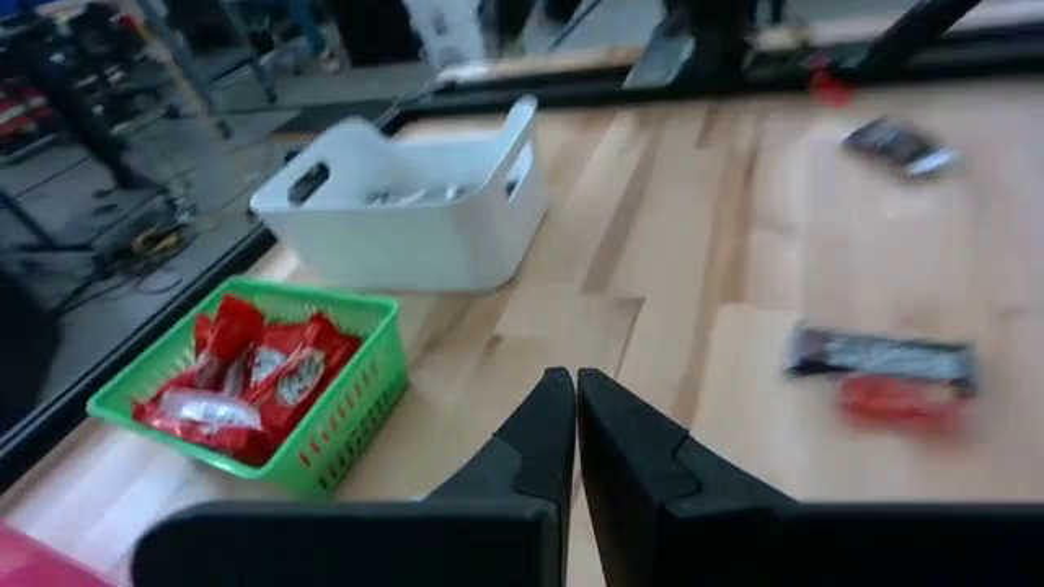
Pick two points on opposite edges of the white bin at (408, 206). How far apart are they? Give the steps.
Actual size ≈ 20.6 cm
Opposite edges: (265, 223), (545, 188)
Size in the image = √((545 − 265)² + (223 − 188)²) = 282 px
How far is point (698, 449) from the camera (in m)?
0.07
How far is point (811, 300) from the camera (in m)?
0.29
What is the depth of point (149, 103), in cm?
411.6
